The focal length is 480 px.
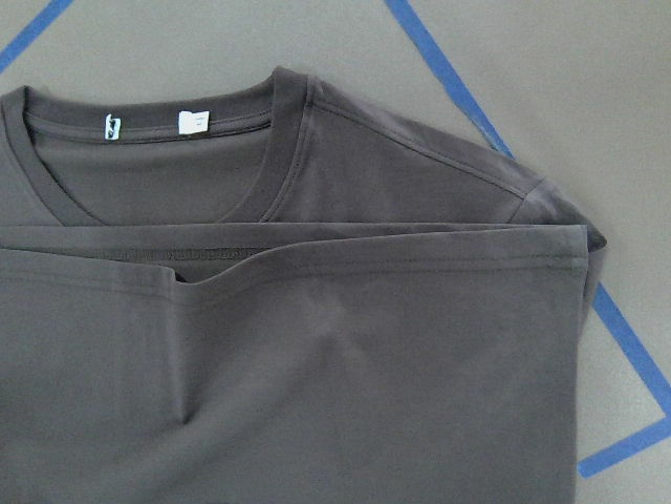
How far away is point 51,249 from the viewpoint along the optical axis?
31.4cm

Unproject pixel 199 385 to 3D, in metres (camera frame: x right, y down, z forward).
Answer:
(-0.086, 0.085, 0.305)

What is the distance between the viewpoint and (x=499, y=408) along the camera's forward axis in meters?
0.272

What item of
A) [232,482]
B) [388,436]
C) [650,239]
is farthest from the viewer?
[232,482]

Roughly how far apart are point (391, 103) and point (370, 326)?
126 mm

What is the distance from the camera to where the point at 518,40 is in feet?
0.826

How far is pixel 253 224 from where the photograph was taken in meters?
0.288

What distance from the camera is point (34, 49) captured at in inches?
11.91

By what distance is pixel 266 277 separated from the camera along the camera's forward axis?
0.288 meters

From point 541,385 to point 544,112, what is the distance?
0.481ft

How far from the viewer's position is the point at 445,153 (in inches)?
10.34

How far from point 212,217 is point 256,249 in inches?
1.32

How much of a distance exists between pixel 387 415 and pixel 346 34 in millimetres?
218

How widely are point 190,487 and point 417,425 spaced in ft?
0.506

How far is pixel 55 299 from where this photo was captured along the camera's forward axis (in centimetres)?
31.7

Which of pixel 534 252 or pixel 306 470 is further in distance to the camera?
pixel 306 470

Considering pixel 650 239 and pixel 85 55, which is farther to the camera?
pixel 85 55

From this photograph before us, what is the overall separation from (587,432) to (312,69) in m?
0.251

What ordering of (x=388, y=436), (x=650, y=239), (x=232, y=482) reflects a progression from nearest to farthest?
(x=650, y=239)
(x=388, y=436)
(x=232, y=482)

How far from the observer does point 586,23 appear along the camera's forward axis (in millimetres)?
245

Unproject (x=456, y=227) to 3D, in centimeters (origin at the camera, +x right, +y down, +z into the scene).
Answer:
(6.6, -1.3, 26.7)

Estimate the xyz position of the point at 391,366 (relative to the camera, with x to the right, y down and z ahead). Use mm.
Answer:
(32, 68, 281)
